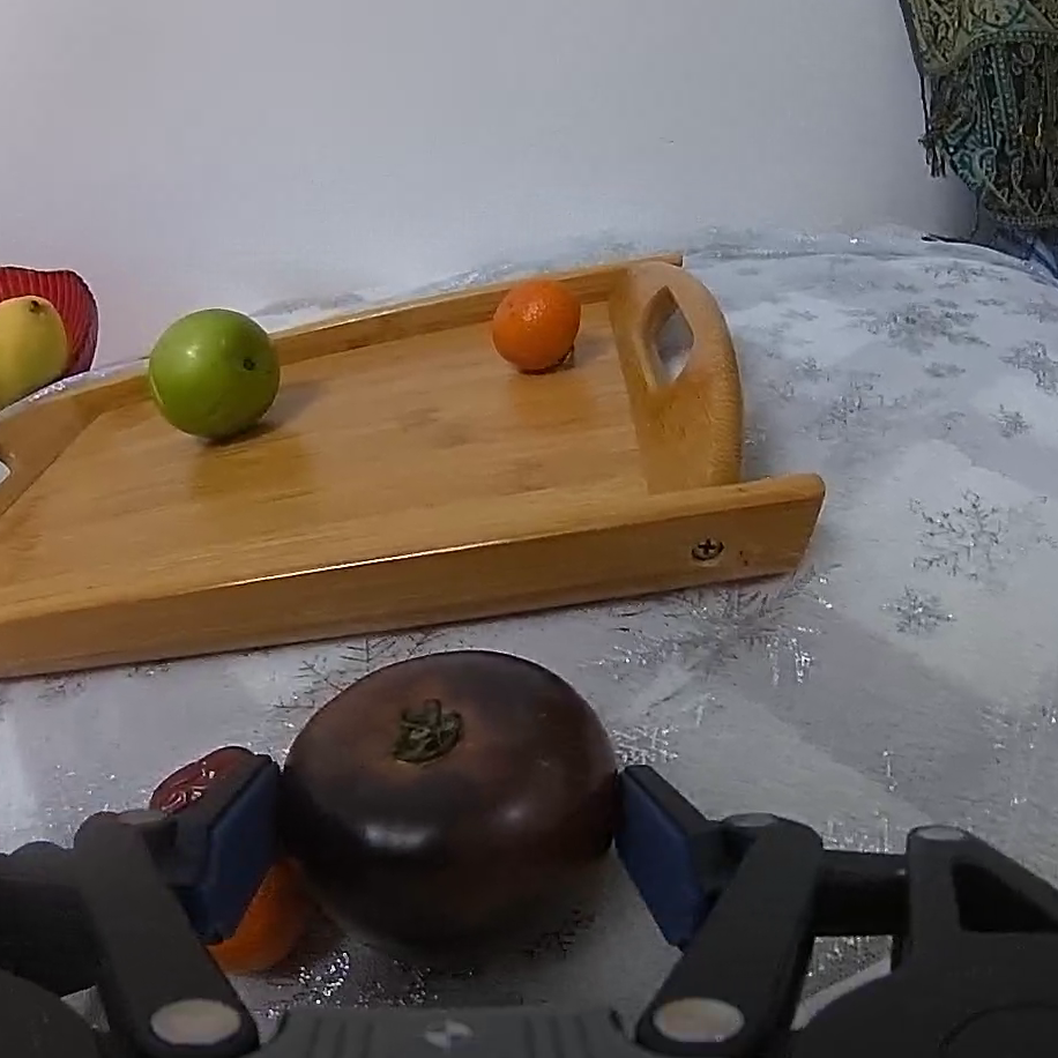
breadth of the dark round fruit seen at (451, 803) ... 5.3 cm
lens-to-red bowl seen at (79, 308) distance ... 59.2 cm
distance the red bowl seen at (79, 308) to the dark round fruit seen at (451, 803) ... 59.6 cm
